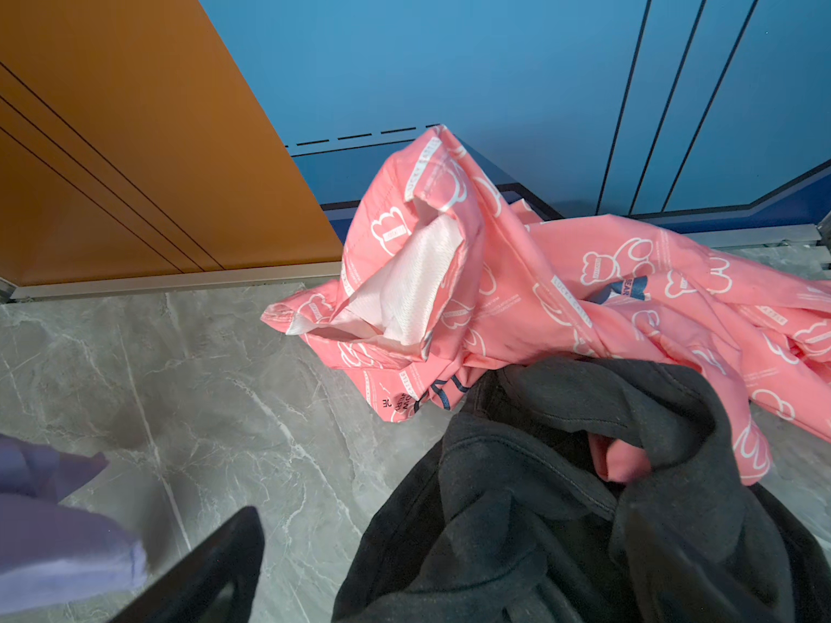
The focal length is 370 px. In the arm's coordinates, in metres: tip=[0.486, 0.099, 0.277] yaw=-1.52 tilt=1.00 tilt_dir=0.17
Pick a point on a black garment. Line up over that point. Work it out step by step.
Black garment: at (489, 564)
Where the gripper would land: (473, 531)
Offset right in the picture ≈ 0.006 m
Offset up in the picture ≈ -0.011 m
Picture right, in the arm's axes = (cos(yaw), sin(yaw)) = (cos(-1.52), sin(-1.52)) = (0.051, -0.999)
Picture up, in the arm's axes = (-sin(yaw), cos(yaw)) = (0.999, 0.051)
Move = offset right × picture right + offset up × picture up = 0.006 × (0.051, -0.999) + (-0.011) × (0.999, 0.051) = (-0.011, -0.007) m
Goal = tip + move = (0.486, 0.099) + (-0.011, -0.007) = (0.475, 0.092) m
Length of the move = √((-0.011)² + (-0.007)²) = 0.013 m
Lined up before the move (within 0.02 m)? 0.013 < 0.02, so yes
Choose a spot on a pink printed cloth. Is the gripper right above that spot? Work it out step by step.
Pink printed cloth: at (464, 286)
Where the gripper would land: (473, 531)
Offset right in the picture ≈ 0.001 m
Offset up in the picture ≈ 0.106 m
Picture right, in the arm's axes = (cos(yaw), sin(yaw)) = (cos(-1.52), sin(-1.52)) = (0.051, -0.999)
Picture up, in the arm's axes = (-sin(yaw), cos(yaw)) = (0.999, 0.051)
Move = offset right × picture right + offset up × picture up = 0.001 × (0.051, -0.999) + 0.106 × (0.999, 0.051) = (0.106, 0.004) m
Goal = tip + move = (0.486, 0.099) + (0.106, 0.004) = (0.592, 0.103) m
Length of the move = √(0.106² + 0.004²) = 0.106 m
Lined up (within 0.02 m)? 0.106 ≥ 0.02, so no
